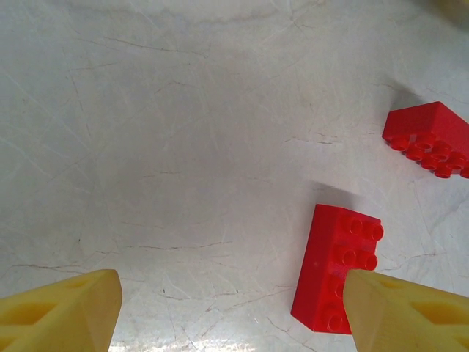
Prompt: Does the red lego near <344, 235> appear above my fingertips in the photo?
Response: yes

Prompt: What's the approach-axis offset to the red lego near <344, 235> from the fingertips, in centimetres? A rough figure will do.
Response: 5

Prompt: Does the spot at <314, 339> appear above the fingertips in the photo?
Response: no

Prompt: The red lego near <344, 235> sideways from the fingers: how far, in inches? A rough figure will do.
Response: right by 2

